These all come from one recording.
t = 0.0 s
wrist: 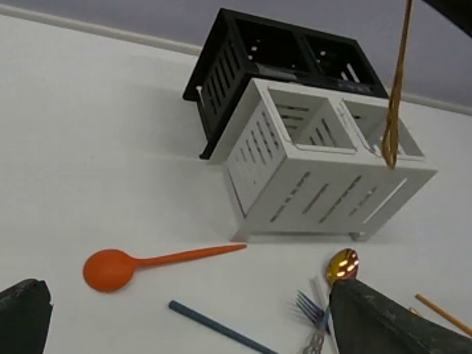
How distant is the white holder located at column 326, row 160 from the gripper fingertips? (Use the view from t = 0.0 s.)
13.5 inches
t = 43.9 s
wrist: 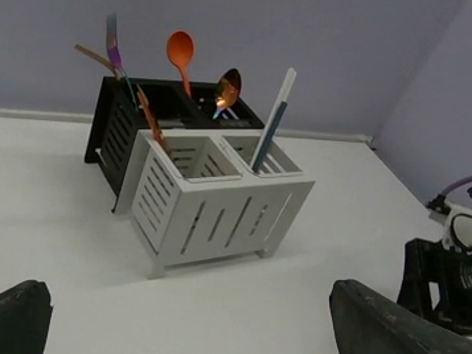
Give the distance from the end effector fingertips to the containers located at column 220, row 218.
16.6 inches
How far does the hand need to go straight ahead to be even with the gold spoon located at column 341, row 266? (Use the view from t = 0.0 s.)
9.5 inches
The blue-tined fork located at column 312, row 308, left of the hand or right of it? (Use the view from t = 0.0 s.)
Right
